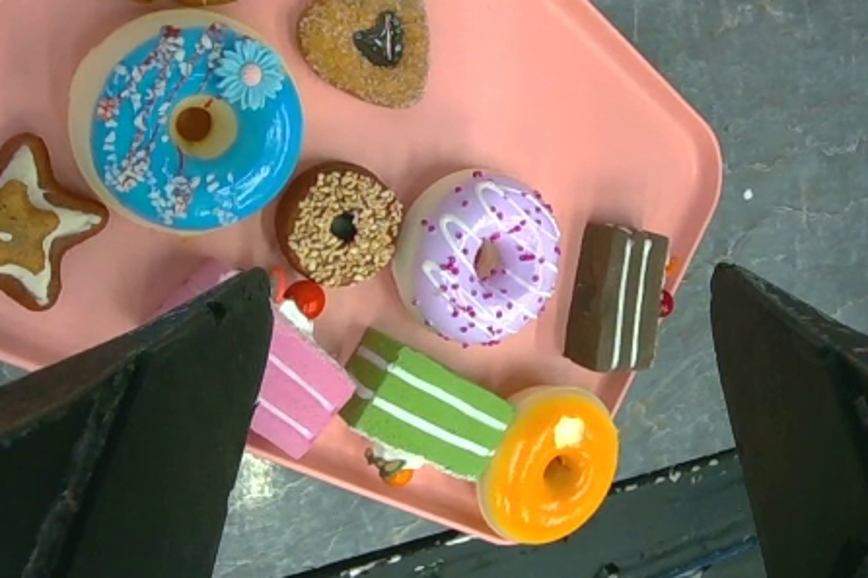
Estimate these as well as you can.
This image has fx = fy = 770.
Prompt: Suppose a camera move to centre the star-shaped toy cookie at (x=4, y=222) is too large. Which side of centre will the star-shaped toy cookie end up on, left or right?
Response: Right.

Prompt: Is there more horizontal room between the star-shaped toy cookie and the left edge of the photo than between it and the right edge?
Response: No.

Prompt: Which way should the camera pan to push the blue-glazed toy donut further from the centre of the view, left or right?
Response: Right.

